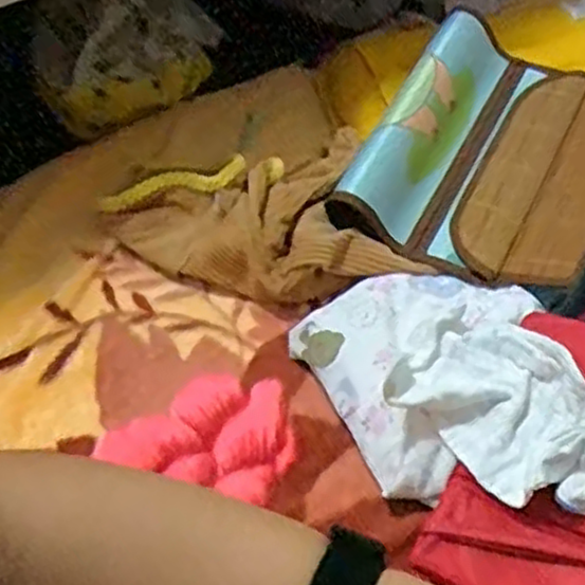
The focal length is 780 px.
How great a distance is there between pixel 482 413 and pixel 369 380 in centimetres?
10.4

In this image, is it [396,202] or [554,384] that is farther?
[396,202]

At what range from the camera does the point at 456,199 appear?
0.801 meters

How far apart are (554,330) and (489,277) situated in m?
0.122

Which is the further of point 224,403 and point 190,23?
point 190,23

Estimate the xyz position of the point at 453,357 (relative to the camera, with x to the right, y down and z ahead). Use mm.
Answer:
(136, 54, 650)

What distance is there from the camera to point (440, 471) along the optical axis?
608 millimetres

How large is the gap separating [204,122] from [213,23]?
0.415 ft

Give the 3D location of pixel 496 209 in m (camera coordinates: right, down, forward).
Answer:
(0.205, -0.082, 0.779)

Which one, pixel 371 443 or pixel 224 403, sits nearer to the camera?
pixel 371 443

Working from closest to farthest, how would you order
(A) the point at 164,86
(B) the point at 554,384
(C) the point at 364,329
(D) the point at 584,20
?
(B) the point at 554,384, (C) the point at 364,329, (D) the point at 584,20, (A) the point at 164,86

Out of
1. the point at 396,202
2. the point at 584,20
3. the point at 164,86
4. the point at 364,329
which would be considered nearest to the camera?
the point at 364,329

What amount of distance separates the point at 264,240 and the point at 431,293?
0.564 ft

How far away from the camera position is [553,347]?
0.620 meters

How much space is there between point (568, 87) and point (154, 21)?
0.493 m

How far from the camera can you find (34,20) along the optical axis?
893 mm

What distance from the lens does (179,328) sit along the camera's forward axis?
0.792m

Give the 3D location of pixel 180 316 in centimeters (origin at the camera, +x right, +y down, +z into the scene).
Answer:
(-11.2, 2.6, 80.3)

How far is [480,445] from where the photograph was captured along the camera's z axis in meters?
0.606

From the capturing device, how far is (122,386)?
77.6 centimetres

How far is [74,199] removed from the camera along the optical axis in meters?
0.947

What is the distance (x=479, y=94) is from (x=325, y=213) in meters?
0.244

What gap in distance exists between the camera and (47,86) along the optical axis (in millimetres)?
1021
